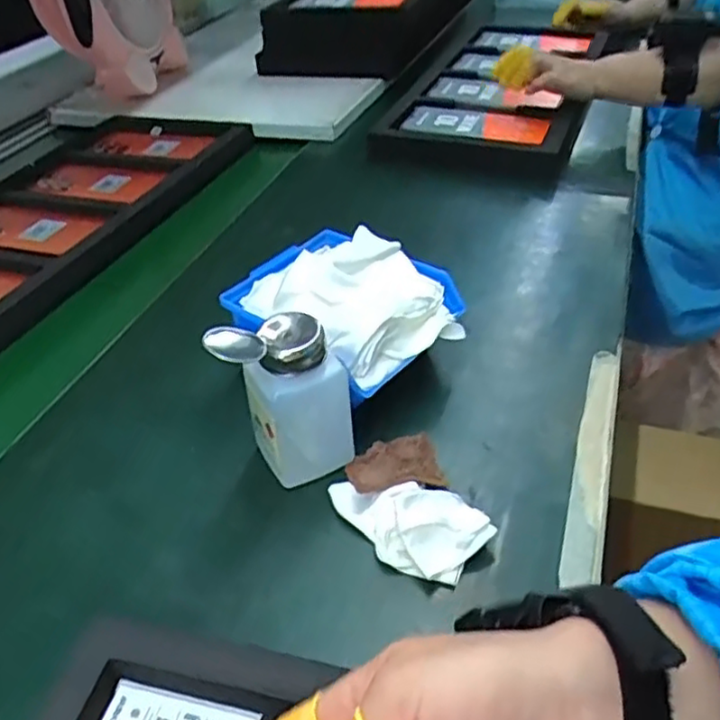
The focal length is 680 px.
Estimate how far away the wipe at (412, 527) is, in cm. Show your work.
Edge pixels: (327, 489), (493, 537)
Actual size parallel to the image plane ≈ 10.0 cm
Apparent size = √((493 - 327)² + (537 - 489)²) = 173 px
Distance from the camera = focal length · actual size / apparent size = 680 · 10.0 / 173 = 39.3 cm
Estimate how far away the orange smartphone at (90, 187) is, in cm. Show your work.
Edge pixels: (31, 187), (166, 175)
Actual size parallel to the image plane ≈ 16.2 cm
Apparent size = √((166 - 31)² + (187 - 175)²) = 136 px
Distance from the camera = focal length · actual size / apparent size = 680 · 16.2 / 136 = 81.0 cm
